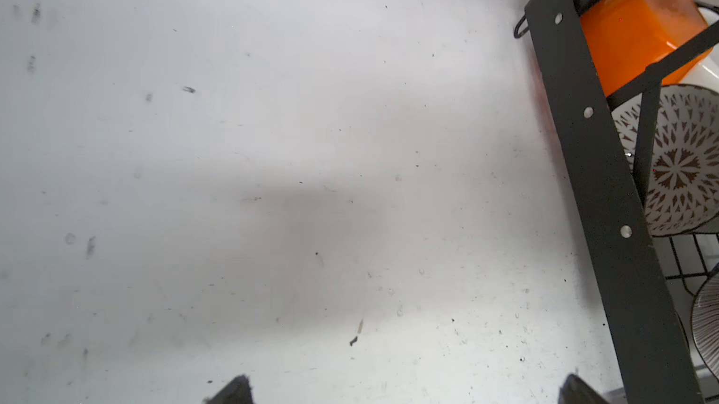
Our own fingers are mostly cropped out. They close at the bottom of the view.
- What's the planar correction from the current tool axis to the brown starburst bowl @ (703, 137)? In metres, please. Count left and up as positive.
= -0.235, 0.023
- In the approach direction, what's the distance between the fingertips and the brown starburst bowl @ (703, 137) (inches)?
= 7.0
